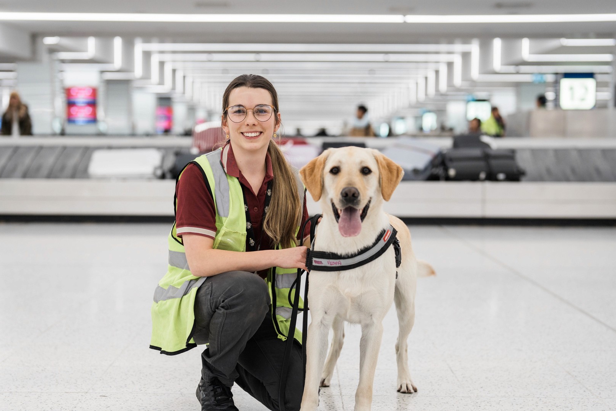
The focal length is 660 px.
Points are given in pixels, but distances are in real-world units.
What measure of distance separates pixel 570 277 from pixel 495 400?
348 centimetres

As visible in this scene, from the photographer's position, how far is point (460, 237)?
8.96m

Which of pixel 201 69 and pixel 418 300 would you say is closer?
pixel 418 300

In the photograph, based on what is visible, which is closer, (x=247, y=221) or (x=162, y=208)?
(x=247, y=221)

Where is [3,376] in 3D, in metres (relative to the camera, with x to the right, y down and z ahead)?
(-1.45, 0.81, 3.04)

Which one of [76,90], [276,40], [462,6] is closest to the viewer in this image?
[462,6]

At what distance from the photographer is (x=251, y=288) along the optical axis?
240 centimetres

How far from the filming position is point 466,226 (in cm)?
1047

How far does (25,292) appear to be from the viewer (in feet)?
16.3

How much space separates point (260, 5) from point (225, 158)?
13.2 metres

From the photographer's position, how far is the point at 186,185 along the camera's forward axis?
2464 millimetres

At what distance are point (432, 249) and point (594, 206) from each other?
12.9 ft

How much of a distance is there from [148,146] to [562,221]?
283 inches

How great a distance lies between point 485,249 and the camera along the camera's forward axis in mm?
7750

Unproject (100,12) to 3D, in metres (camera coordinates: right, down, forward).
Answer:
(-4.97, -4.62, 15.67)

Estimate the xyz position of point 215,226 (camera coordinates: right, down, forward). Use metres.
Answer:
(-0.35, 0.08, 2.49)

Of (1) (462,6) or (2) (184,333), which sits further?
(1) (462,6)

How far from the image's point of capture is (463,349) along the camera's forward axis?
12.1 feet

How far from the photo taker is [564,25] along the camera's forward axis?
17.6 metres

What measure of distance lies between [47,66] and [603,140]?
50.5ft

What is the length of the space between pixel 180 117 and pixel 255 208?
40958mm

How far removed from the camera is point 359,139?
12.0 meters

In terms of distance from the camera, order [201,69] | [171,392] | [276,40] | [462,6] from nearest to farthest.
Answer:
[171,392] → [462,6] → [276,40] → [201,69]
